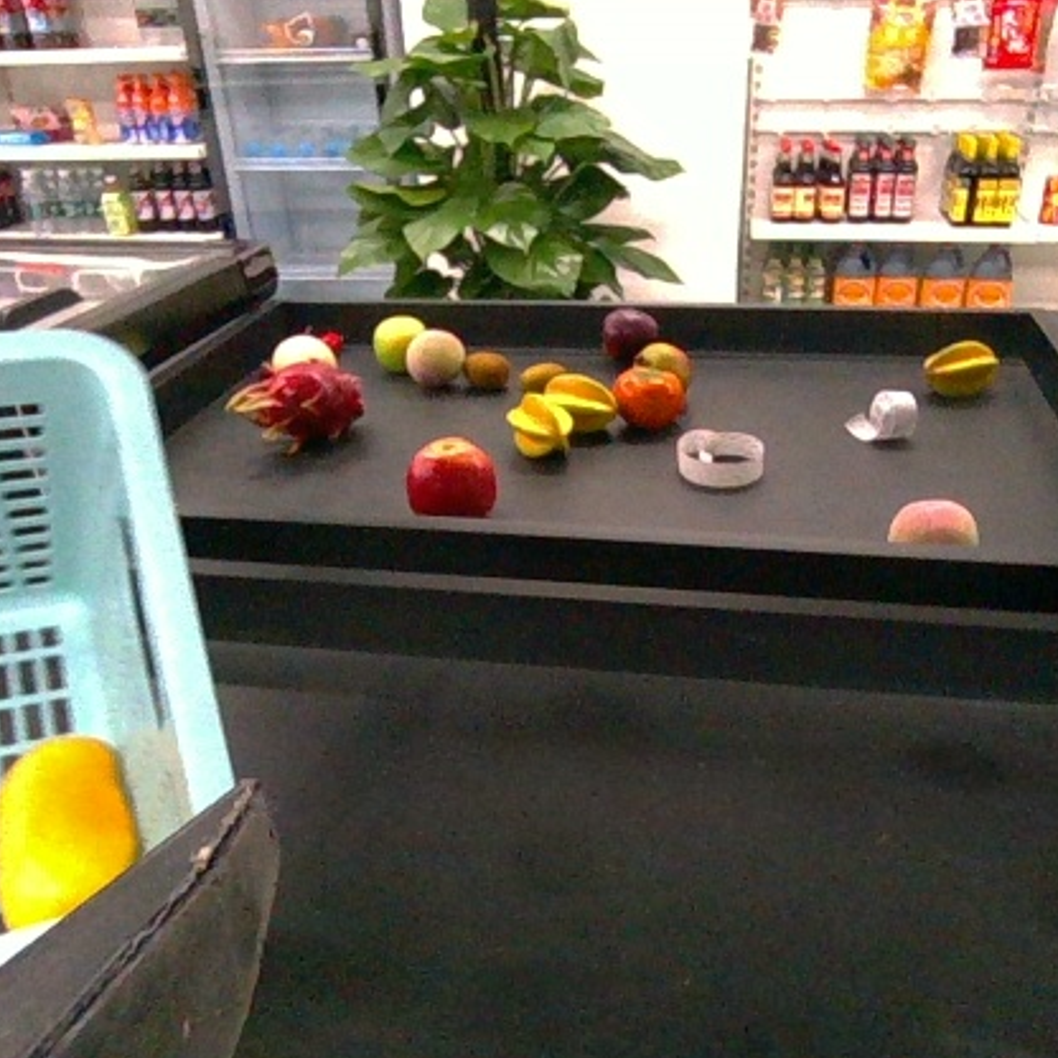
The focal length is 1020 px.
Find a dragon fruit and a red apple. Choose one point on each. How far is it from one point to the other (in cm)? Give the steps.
Dragon fruit: at (298, 403), depth: about 122.6 cm
Red apple: at (451, 471), depth: about 105.2 cm
Gap in the image plane: about 23.2 cm
Depth gap = 122.6 - 105.2 = 17.4 cm
Straight-line distance = sqrt(gap in the image plane^2 + depth gap^2) = sqrt(23.2^2 + 17.4^2) = 29.0 cm
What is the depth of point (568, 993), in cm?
58.4
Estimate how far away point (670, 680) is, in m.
0.833
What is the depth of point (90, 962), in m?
0.073
